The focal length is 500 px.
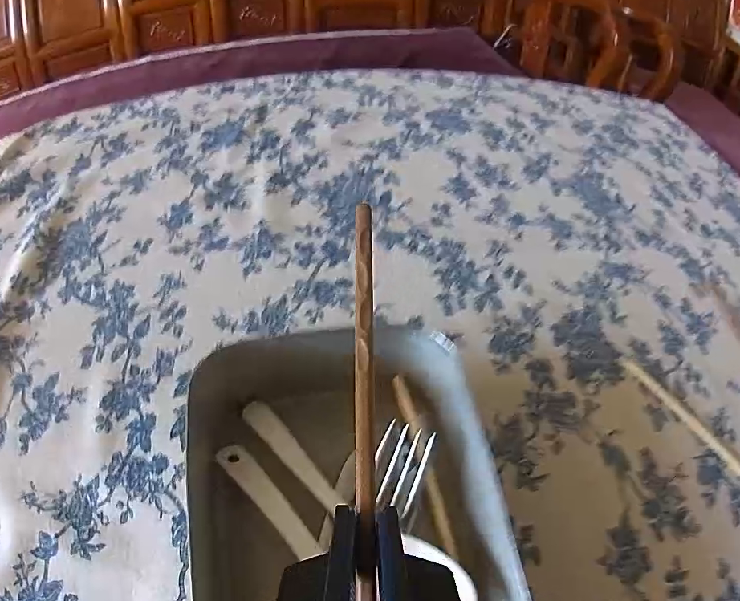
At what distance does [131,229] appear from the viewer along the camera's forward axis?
365 millimetres

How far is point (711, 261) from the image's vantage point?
39.1 centimetres

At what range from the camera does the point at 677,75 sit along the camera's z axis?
27.60 inches

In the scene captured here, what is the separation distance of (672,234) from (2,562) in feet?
1.891

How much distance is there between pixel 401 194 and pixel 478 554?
28.8cm

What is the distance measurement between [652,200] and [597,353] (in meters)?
0.250

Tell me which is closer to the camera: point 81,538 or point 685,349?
point 81,538

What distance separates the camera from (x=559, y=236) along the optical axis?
15.02 inches

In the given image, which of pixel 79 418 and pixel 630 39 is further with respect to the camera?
pixel 630 39

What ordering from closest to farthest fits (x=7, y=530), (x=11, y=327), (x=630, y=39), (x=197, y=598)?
(x=197, y=598) → (x=7, y=530) → (x=11, y=327) → (x=630, y=39)

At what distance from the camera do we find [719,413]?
0.273 m

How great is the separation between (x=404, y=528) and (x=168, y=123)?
18.70 inches

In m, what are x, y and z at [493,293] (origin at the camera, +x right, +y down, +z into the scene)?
(0.083, -0.006, 0.330)

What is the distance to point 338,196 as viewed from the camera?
39.6cm

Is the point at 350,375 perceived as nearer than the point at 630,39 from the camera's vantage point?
Yes

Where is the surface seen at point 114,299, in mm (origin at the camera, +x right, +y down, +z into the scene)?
(-176, -7, 311)

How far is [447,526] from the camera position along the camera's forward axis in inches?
8.45

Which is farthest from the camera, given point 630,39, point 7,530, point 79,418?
point 630,39

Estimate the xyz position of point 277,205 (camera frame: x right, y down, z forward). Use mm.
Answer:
(-72, -77, 384)

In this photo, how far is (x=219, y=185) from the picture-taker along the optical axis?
403 millimetres

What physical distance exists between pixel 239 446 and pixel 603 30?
850 mm

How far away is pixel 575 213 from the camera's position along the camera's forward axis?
408 mm

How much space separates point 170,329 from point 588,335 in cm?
27.4
